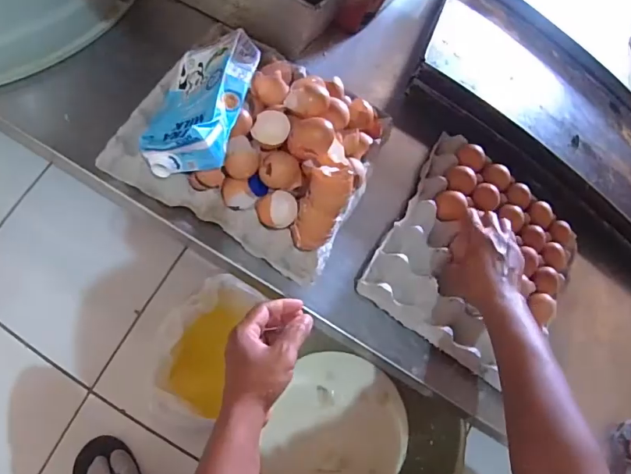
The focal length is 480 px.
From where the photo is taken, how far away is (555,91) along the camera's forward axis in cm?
89.5

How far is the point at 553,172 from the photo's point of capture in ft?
2.518

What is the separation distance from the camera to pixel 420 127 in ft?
2.585

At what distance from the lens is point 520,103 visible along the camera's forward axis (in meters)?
0.835

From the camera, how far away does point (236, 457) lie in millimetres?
391

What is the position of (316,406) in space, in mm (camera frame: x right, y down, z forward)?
(4, 271, 735)

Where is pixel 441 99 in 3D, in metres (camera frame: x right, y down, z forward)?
(0.206, -0.225, 0.738)

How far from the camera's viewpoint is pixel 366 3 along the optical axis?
0.701 m

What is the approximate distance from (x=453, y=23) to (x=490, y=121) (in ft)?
0.838

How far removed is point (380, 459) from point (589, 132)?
77.7 centimetres

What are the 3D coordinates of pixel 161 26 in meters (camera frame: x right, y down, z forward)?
(-0.262, -0.381, 0.763)

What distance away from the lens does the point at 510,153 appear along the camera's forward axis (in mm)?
759

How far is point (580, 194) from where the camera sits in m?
0.771

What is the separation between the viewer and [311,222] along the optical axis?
0.549 meters
